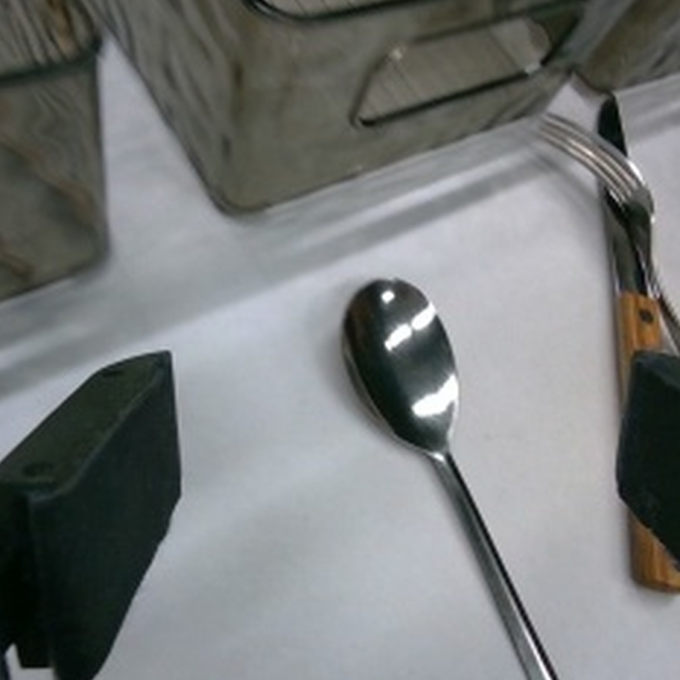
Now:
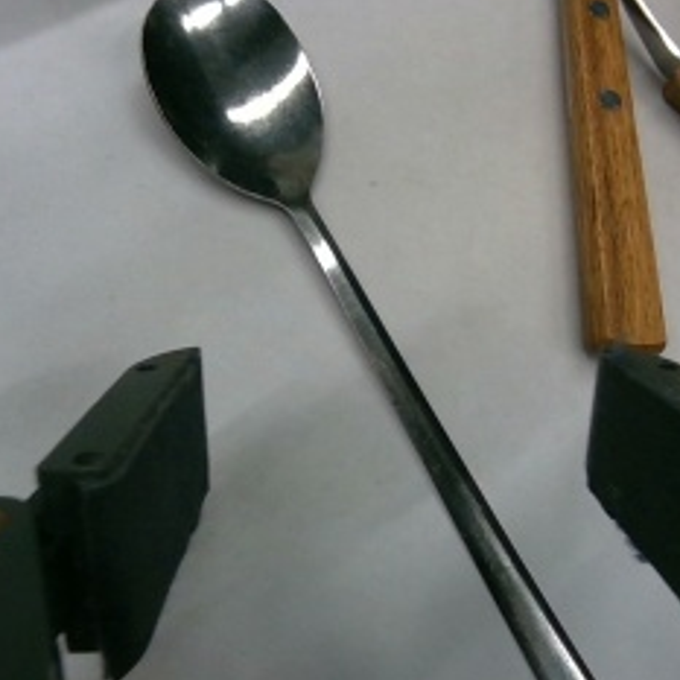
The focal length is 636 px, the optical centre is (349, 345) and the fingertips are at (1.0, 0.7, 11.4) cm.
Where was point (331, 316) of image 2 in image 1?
[461, 544]
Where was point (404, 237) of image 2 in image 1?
[511, 482]
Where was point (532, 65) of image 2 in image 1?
[596, 347]
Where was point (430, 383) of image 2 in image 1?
[529, 601]
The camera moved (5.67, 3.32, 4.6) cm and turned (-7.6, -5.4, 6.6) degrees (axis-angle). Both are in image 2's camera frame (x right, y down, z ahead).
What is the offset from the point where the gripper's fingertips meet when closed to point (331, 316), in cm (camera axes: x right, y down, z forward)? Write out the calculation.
Same point in image 1: (461, 544)
Lens distortion: small
Without the rotation = (461, 544) rotated by (7.6, 5.4, -6.6) degrees = (537, 441)
Parallax in x = 537 - 331 = 206 px
Pixels from centre = 537 - 349 = 188 px
Depth = (focal length * move right - pixels from centre * move ahead) / parallax = (636 * 5.67 - 188 * 4.6) / 206 = (3606.12 - 864.8) / 206 = 2741.32 / 206 = 13.3 cm
Right of the camera = (x - centre x) * depth / focal length = (331 - 349) * 13.3 / 636 = -0.4 cm
Down from the camera = (y - centre y) * depth / focal length = (316 - 345) * 13.3 / 636 = -0.6 cm
From the fingertips = (right, down, depth) - fingertips = (-0.4, -0.6, 13.3) - (1.0, 0.7, 11.4) = (-1.4, -1.3, 1.9) cm
Is that point where the fingertips would close? no
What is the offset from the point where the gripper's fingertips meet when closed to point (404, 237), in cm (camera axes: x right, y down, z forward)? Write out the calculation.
Same point in image 1: (511, 482)
Lens distortion: small
Without the rotation = (511, 482) rotated by (7.6, 5.4, -6.6) degrees = (583, 375)
Parallax in x = 583 - 404 = 179 px
Pixels from centre = 583 - 349 = 234 px
Depth = (focal length * move right - pixels from centre * move ahead) / parallax = (636 * 5.67 - 234 * 4.6) / 179 = (3606.12 - 1076.4) / 179 = 2529.72 / 179 = 14.1 cm
Right of the camera = (x - centre x) * depth / focal length = (404 - 349) * 14.1 / 636 = 1.2 cm
Down from the camera = (y - centre y) * depth / focal length = (237 - 345) * 14.1 / 636 = -2.4 cm
From the fingertips = (right, down, depth) - fingertips = (1.2, -2.4, 14.1) - (1.0, 0.7, 11.4) = (0.2, -3.1, 2.7) cm
Is that point where the fingertips would close? no
